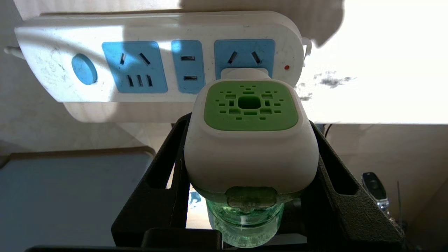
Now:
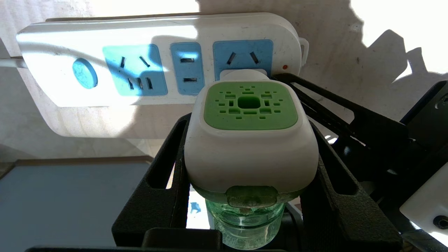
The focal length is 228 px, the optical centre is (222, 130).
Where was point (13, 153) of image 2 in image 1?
[7, 147]
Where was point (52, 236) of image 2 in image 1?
[54, 229]
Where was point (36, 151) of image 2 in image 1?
[31, 144]
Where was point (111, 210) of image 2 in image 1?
[113, 202]
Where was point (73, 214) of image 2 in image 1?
[74, 207]
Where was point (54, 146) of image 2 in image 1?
[50, 139]
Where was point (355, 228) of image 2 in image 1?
on the gripper
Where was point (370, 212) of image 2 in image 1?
on the gripper
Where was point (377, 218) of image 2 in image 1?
on the gripper
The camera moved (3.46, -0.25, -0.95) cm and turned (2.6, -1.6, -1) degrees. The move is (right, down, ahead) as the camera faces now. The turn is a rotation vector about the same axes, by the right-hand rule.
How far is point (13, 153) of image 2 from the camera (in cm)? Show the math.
Match in image 1: (7, 147)
Lens distortion: small
With the camera's turn undone = (7, 147) rotated by (-2.6, 1.6, 1) degrees = (18, 153)
Disparity in x = 18 - 13 = 5 px, too small to triangulate
Depth by eye: about 129.8 cm
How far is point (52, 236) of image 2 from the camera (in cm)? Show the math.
Match in image 1: (54, 229)
Lens distortion: small
With the camera's turn undone = (54, 229) rotated by (-2.6, 1.6, 1) degrees = (59, 236)
Disparity in x = 59 - 52 = 7 px, too small to triangulate
Depth by eye: about 100.1 cm
